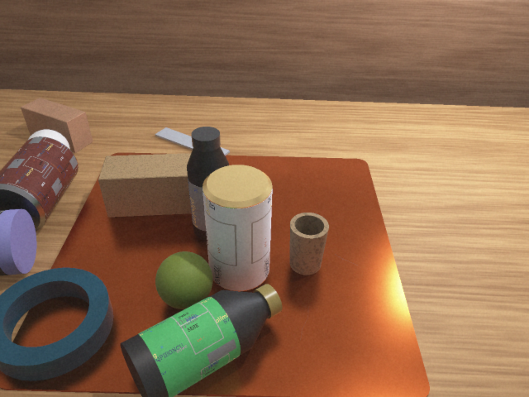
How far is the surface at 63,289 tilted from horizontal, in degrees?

90

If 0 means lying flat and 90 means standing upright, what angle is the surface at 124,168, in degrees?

0

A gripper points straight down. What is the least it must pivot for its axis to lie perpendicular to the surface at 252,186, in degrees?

0

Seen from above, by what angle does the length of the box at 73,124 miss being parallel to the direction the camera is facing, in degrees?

63

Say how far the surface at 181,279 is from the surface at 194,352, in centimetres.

8.0

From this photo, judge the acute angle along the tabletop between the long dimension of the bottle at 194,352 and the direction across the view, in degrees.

36

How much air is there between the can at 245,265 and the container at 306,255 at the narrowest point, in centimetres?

2.2

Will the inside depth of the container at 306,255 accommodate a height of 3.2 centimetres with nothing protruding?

yep

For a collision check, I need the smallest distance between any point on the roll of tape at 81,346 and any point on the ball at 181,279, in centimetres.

4.6

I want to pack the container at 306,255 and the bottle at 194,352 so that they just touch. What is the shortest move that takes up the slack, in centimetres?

5.9

